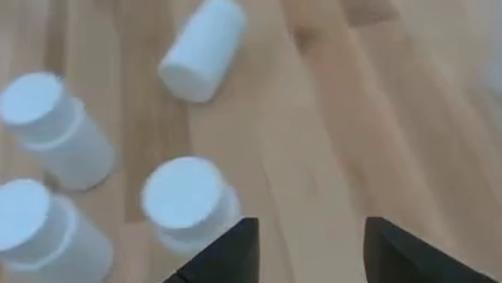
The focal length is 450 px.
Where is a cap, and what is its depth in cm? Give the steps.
Position in the image: (19, 217)
Endpoints: (2, 259), (40, 184)
Size in the image = √((40 - 2)² + (259 - 184)²) = 84 px
Actual size ≈ 3.6 cm
Distance from the camera = focal length · actual size / size in the image = 450 · 3.6 / 84 = 19.3 cm
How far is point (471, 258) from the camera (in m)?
0.234
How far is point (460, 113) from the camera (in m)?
0.283
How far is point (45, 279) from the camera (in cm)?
21.8
